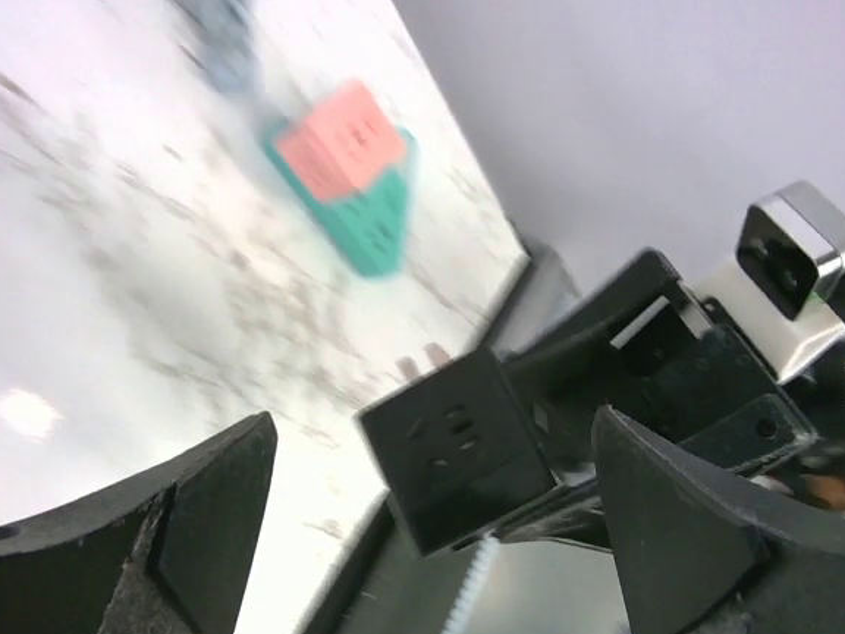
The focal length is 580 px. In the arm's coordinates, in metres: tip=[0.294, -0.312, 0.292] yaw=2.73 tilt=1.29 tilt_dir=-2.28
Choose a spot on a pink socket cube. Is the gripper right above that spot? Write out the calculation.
Pink socket cube: pixel (346, 141)
Where the gripper would land: (98, 479)
Error right in the image ≈ 0.101 m
Error up in the image ≈ 0.241 m
Image right, in the arm's axes = (cos(yaw), sin(yaw)) = (cos(2.73), sin(2.73)) = (-0.916, 0.400)
Image up, in the arm's axes = (-sin(yaw), cos(yaw)) = (-0.400, -0.916)
Move = error right * image right + error up * image up = 0.101 * (-0.916, 0.400) + 0.241 * (-0.400, -0.916) = (-0.189, -0.180) m
Goal = tip + move = (0.294, -0.312) + (-0.189, -0.180) = (0.105, -0.492) m
Length of the move = sqrt((-0.189)^2 + (-0.180)^2) = 0.261 m
Lined up (within 0.02 m)? 0.261 >= 0.02, so no
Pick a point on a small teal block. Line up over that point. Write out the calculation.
Small teal block: pixel (366, 222)
Where the gripper would land: (98, 479)
Error right in the image ≈ 0.164 m
Error up in the image ≈ 0.222 m
Image right, in the arm's axes = (cos(yaw), sin(yaw)) = (cos(2.73), sin(2.73)) = (-0.916, 0.400)
Image up, in the arm's axes = (-sin(yaw), cos(yaw)) = (-0.400, -0.916)
Move = error right * image right + error up * image up = 0.164 * (-0.916, 0.400) + 0.222 * (-0.400, -0.916) = (-0.239, -0.138) m
Goal = tip + move = (0.294, -0.312) + (-0.239, -0.138) = (0.055, -0.450) m
Length of the move = sqrt((-0.239)^2 + (-0.138)^2) = 0.276 m
Lined up before moving (within 0.02 m)? 0.276 >= 0.02, so no
